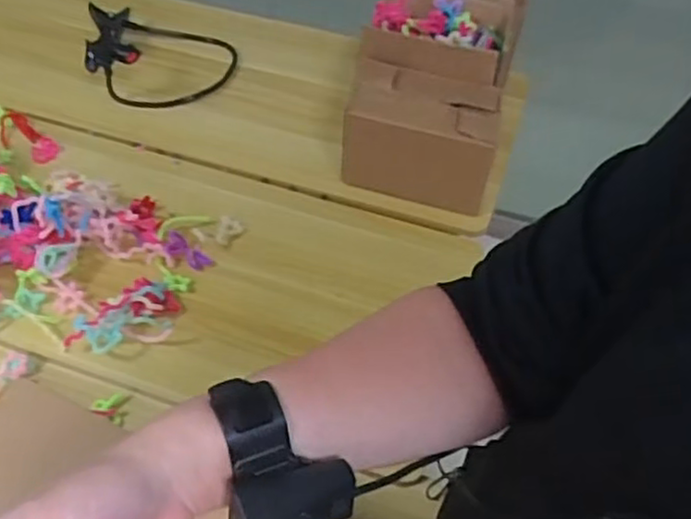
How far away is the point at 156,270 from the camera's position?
1.027m

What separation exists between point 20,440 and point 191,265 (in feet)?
1.488

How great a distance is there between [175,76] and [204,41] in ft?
0.421

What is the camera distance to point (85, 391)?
907 mm

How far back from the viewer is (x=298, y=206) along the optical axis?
1132 millimetres

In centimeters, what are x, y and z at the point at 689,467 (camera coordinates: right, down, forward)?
(13.0, 7.9, 26.5)

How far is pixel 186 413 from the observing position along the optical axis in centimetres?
37.8

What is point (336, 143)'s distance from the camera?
47.39 inches

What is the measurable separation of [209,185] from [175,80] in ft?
1.015

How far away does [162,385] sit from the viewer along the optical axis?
3.003 feet

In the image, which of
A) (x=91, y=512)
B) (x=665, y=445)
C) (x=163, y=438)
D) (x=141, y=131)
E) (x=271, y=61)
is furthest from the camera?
(x=271, y=61)

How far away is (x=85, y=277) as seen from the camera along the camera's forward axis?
1.036 m

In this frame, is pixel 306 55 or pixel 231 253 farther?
pixel 306 55

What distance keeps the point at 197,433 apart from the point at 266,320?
2.004 feet

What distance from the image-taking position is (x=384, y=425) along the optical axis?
416 mm

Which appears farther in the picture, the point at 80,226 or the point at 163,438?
the point at 80,226

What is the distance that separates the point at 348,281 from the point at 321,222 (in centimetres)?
12.4

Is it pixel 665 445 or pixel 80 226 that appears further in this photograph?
pixel 80 226

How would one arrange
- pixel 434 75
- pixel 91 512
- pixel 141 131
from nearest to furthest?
pixel 91 512
pixel 434 75
pixel 141 131

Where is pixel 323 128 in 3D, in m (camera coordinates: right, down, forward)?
(-0.042, -0.237, 1.251)

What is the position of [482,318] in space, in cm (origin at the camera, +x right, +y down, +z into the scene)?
(9.2, 4.0, 46.8)

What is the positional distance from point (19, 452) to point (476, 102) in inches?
29.25

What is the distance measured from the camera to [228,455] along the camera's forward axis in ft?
1.254
